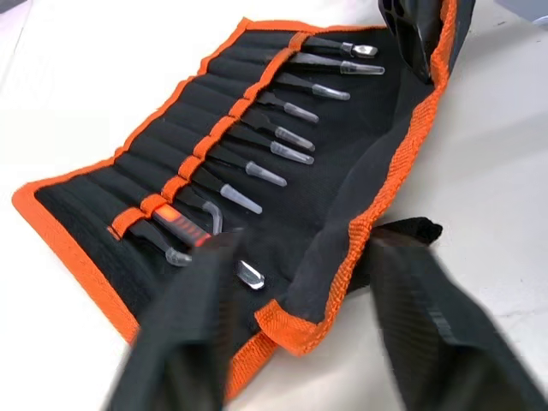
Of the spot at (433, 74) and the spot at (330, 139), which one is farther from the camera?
Probably the spot at (330, 139).
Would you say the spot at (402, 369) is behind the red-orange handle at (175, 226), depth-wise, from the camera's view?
No
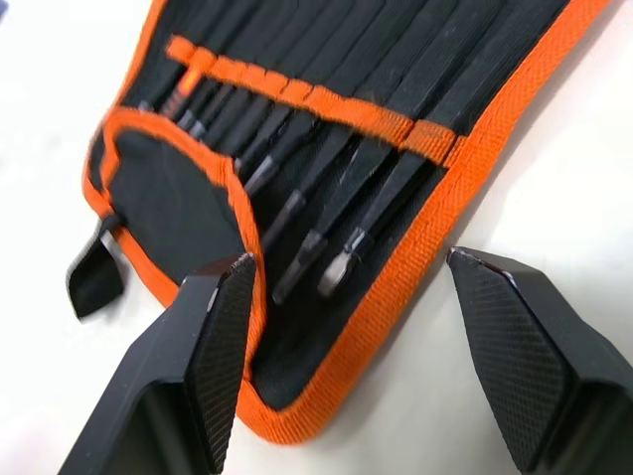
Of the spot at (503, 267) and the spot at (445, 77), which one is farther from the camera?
Probably the spot at (445, 77).
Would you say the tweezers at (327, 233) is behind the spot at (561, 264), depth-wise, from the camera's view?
Yes
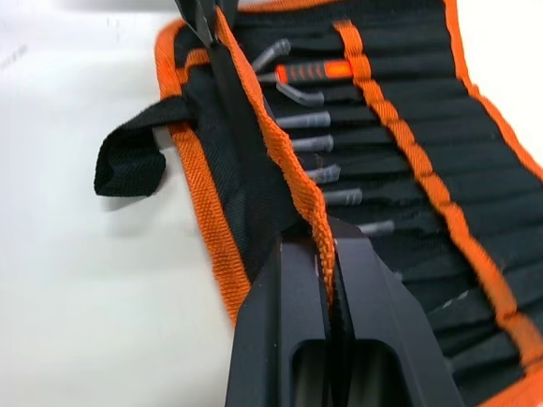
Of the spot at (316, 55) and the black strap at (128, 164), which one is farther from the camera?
Probably the spot at (316, 55).
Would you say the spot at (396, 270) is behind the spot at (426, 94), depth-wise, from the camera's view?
No
